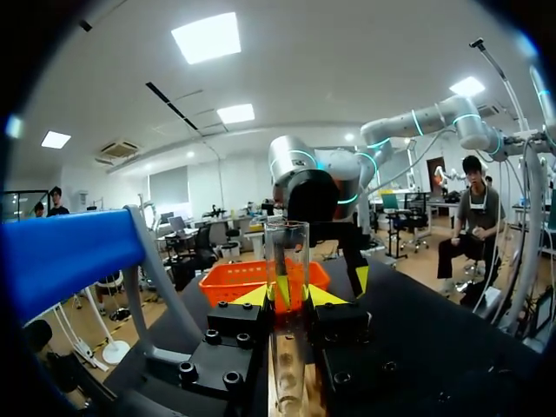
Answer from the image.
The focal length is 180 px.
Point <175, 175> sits 16.3 ft from the camera.
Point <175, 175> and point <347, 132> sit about 16.9 ft from each other.
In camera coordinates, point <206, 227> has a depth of 7.5 ft.
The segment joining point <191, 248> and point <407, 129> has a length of 10.1 ft.
